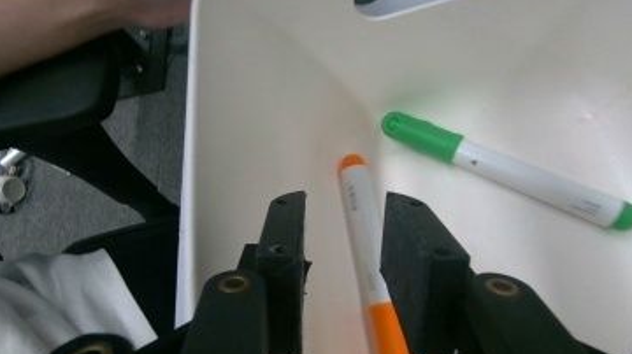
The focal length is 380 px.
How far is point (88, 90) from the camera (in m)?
0.291
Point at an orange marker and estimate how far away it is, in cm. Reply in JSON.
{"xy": [371, 281], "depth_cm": 19.9}
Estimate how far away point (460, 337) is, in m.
0.073
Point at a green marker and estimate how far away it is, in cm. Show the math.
Position in the image: (504, 170)
Opposite edges: (505, 185), (515, 159)
Apparent span = sqrt((515 - 505)^2 + (185 - 159)^2) = 28 px
Real span: about 1.5 cm
Depth = focal length * real span / apparent span = 380 * 1.5 / 28 = 20.4 cm
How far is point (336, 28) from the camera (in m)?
0.170
